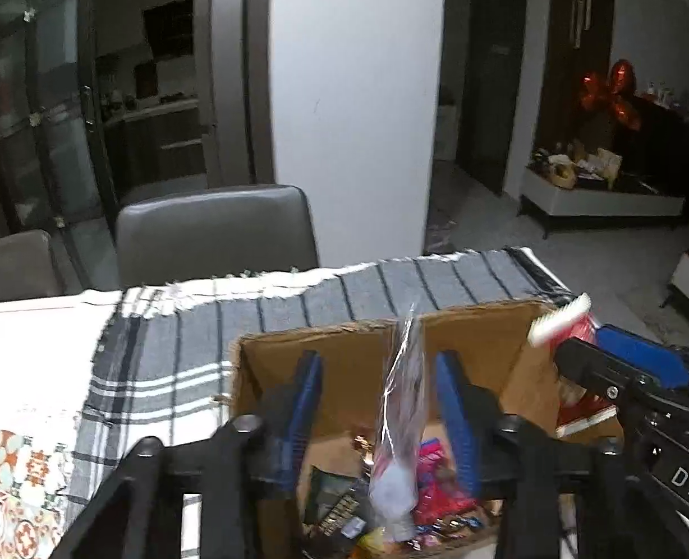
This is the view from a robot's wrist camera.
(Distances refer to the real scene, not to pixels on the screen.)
Input: From the spot at (x=82, y=254), how far is the spot at (x=441, y=156)? Round it.
Output: 3.2m
Input: distance camera the spot at (x=615, y=230)
Round it.
Output: 2.2m
Input: Depth of the spot at (x=82, y=254) from the viewer? Round it.
Output: 1.4m
Input: From the camera, how far is the spot at (x=170, y=123)? Round it.
Output: 2.6m
Input: The spot at (x=324, y=212) and the spot at (x=602, y=455): which is further from the camera?
Output: the spot at (x=324, y=212)
Input: The spot at (x=382, y=28) vs the spot at (x=441, y=156): is the first one farther from the camera?
Output: no
Input: Using depth, how far is the spot at (x=324, y=212) from the spot at (x=382, y=28)? Round it.
Output: 0.7m
